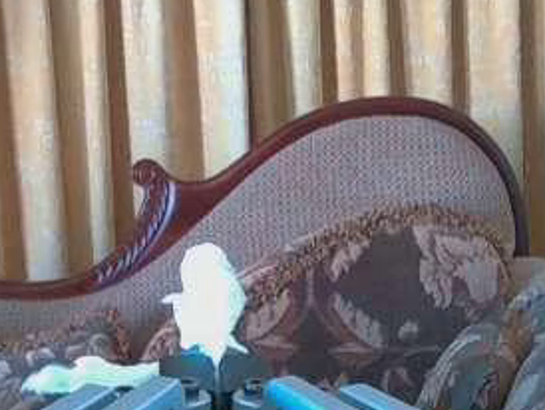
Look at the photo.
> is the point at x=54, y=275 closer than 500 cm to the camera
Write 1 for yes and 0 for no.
1
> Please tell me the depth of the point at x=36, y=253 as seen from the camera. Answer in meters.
Approximately 2.235 m.
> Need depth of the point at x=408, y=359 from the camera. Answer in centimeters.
Its depth is about 143.6 cm.
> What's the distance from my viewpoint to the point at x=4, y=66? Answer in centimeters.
It's roughly 218.3 cm from the lens.
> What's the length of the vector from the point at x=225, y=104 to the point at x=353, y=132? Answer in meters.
0.574 m or so.
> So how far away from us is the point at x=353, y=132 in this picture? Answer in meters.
Looks like 1.707 m.
